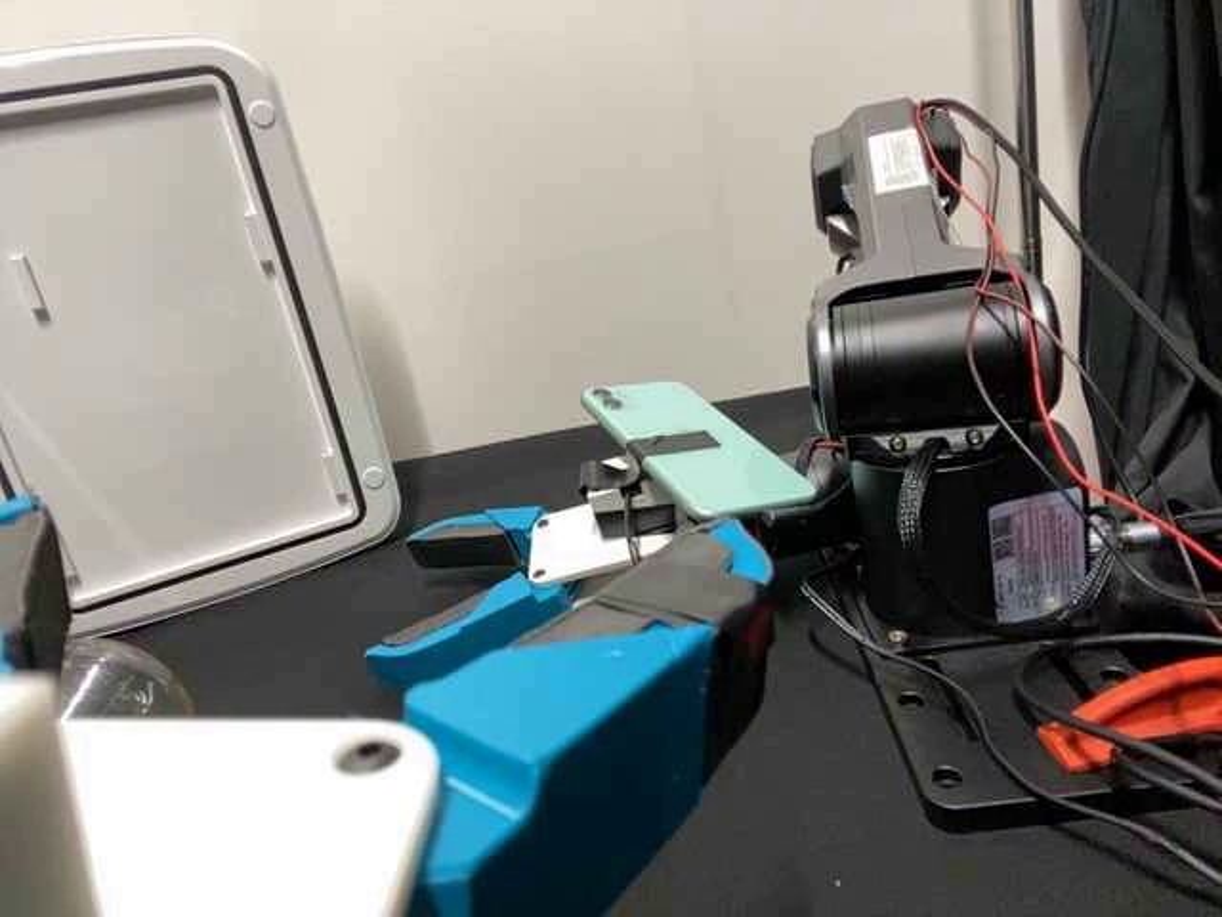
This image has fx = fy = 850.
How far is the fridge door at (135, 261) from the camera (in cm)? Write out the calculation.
Actual size ~ 35.2 cm
Edge pixels: (70, 47), (237, 593)
Size in pixels = sqrt((237 - 70)**2 + (593 - 47)**2) = 571 px
Distance = focal length * actual size / size in pixels = 850 * 35.2 / 571 = 52.4 cm
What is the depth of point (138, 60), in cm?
52.0
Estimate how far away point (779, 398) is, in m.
0.781
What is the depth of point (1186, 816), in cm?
27.8
